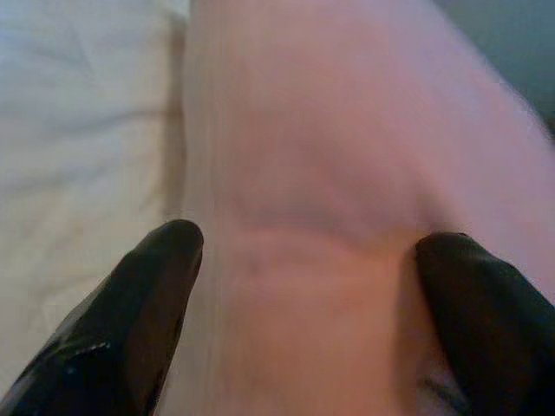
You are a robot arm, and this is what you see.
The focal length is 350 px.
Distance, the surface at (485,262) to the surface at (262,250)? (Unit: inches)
about 2.3 in

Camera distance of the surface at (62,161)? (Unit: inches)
about 7.2 in

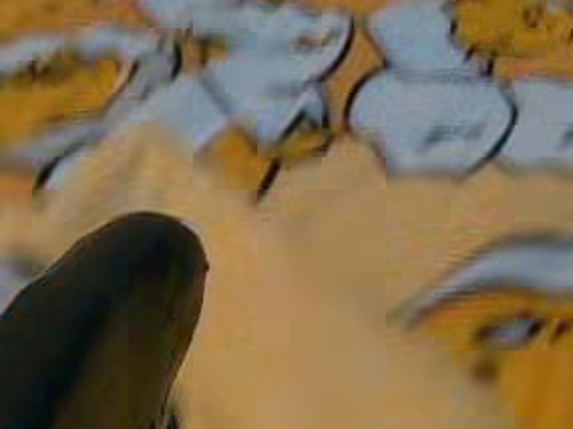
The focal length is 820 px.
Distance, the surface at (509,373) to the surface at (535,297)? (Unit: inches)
about 1.9 in

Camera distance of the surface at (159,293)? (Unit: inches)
about 3.7 in

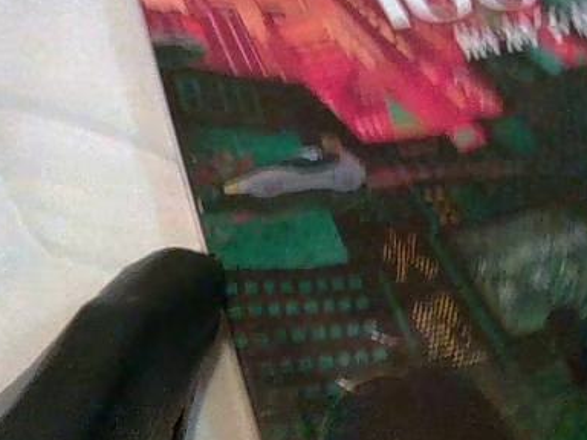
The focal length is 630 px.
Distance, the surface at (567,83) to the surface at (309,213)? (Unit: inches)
about 2.6 in

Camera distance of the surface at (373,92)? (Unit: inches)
about 5.1 in

